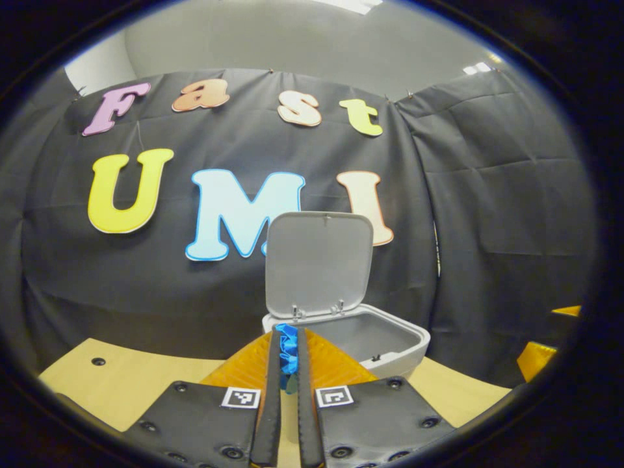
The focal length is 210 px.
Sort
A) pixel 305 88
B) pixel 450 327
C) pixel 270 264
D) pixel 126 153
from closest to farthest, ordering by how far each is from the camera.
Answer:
pixel 270 264 < pixel 126 153 < pixel 450 327 < pixel 305 88

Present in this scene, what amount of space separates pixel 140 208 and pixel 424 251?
43.22 inches

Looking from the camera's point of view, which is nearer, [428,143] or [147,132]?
[147,132]

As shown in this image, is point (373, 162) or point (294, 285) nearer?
point (294, 285)

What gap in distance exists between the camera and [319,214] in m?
0.381

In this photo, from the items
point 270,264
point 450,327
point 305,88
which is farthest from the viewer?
point 305,88

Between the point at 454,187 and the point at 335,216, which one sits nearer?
the point at 335,216

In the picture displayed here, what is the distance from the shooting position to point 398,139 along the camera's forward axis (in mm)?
913

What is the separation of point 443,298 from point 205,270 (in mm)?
936

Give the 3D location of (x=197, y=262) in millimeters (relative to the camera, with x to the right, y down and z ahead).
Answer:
(-335, 96, 543)

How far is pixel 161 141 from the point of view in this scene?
0.550 metres

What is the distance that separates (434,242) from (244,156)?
85.6 cm

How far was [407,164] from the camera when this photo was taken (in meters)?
0.875

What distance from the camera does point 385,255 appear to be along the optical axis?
0.811 m

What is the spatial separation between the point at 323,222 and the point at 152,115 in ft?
2.816

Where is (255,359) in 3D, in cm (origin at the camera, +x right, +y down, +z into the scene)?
(-2.6, 7.3, 8.5)

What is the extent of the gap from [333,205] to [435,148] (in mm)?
638

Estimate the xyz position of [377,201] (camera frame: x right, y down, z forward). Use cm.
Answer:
(26.1, -14.5, 79.0)

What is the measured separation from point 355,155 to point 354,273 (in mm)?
630

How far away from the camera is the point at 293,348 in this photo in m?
0.105

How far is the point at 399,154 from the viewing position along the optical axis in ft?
2.943

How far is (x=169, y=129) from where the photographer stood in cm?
56.4

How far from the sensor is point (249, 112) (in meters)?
0.689
